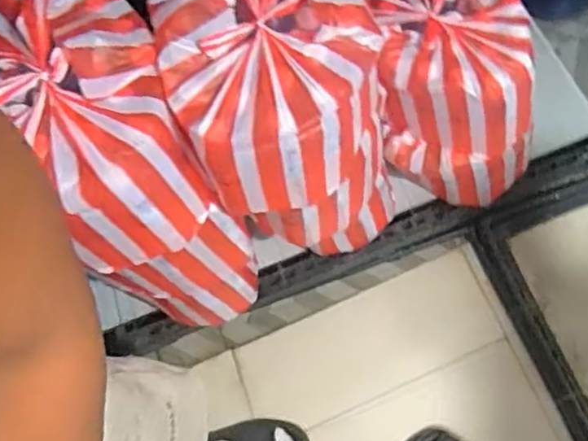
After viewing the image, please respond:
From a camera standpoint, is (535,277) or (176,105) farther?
(535,277)

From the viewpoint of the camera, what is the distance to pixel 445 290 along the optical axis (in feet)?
4.417

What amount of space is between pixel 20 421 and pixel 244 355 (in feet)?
3.345

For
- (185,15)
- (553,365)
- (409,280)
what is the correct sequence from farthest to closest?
(409,280), (553,365), (185,15)

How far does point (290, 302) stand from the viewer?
138.6 cm

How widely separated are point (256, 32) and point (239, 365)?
0.843 meters

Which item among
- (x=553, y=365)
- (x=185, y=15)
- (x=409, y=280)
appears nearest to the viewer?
(x=185, y=15)

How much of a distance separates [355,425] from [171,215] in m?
0.705

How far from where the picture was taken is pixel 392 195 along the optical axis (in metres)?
1.257

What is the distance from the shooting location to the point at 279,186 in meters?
0.833

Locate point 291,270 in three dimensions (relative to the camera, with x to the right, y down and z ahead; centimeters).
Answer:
(0.5, 10.0, 128.2)

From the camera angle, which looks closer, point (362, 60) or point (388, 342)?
point (362, 60)

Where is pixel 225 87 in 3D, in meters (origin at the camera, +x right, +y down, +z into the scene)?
(-0.080, -0.167, 0.760)

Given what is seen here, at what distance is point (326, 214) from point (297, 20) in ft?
1.073

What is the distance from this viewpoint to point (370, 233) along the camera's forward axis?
1.242m

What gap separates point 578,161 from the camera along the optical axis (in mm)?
1264

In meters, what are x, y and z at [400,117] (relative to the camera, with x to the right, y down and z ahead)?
(0.196, -0.189, 1.066)

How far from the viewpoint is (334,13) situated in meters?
0.749

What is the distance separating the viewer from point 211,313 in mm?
1207

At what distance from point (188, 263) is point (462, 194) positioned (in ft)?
1.791

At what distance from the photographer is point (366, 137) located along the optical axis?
36.78 inches

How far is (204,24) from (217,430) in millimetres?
880
